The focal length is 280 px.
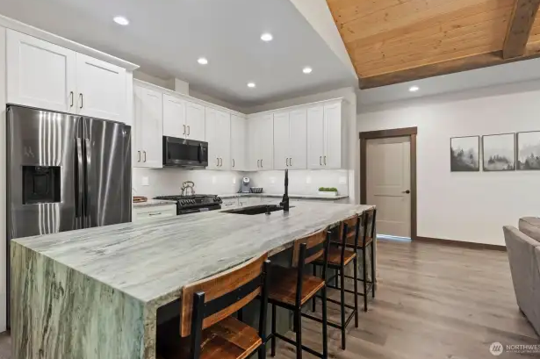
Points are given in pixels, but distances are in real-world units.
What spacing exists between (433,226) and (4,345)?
6065 millimetres

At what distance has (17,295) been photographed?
4.58 ft

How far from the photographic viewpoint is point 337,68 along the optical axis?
4.07 meters

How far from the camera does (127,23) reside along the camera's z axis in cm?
289

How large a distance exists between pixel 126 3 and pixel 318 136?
334cm

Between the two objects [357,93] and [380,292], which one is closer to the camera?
[380,292]

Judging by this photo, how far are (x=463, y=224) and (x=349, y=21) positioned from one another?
4053 millimetres

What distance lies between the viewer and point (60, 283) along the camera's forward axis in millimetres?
1108

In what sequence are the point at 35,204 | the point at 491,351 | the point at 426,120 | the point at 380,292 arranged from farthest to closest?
the point at 426,120 → the point at 380,292 → the point at 35,204 → the point at 491,351

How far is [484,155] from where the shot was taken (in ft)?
15.8

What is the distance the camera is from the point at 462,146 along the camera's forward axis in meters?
5.00

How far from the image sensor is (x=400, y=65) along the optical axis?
440cm

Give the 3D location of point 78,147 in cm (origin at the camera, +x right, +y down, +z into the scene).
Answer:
(-183, -31, 267)

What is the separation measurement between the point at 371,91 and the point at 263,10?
3049 mm

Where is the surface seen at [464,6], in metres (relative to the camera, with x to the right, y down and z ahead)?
(2.43, -2.16, 3.39)

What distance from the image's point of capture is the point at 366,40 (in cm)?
405

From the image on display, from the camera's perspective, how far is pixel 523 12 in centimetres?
292

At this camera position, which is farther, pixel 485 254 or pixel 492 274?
pixel 485 254

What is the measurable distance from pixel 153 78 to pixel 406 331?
184 inches

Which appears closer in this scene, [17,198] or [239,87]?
[17,198]

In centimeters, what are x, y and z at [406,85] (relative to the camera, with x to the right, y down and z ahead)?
(237, -163, 473)

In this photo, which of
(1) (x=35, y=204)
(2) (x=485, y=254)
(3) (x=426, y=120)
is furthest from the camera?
(3) (x=426, y=120)

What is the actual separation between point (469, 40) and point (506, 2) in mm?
597
